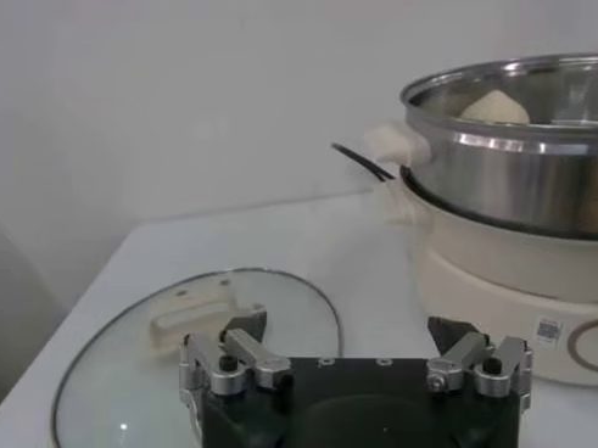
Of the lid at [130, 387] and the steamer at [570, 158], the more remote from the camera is the lid.
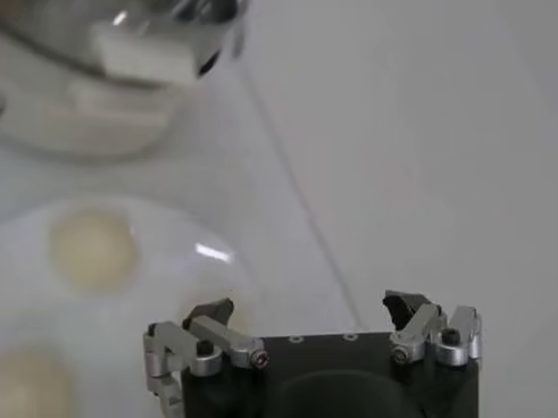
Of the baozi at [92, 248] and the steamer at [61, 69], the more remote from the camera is the baozi.
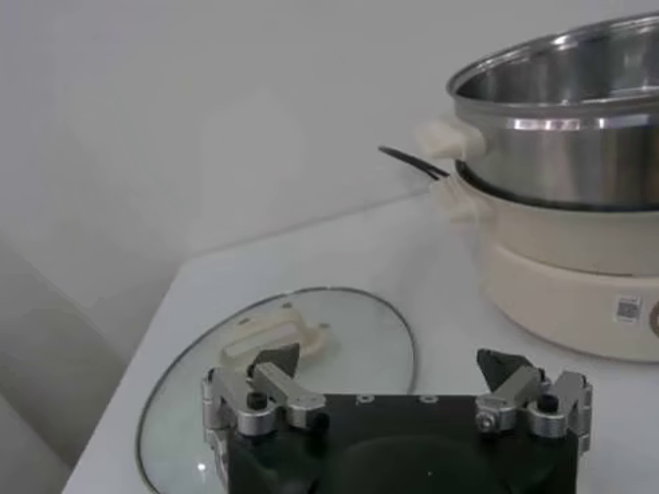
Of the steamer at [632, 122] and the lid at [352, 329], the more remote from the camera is the lid.
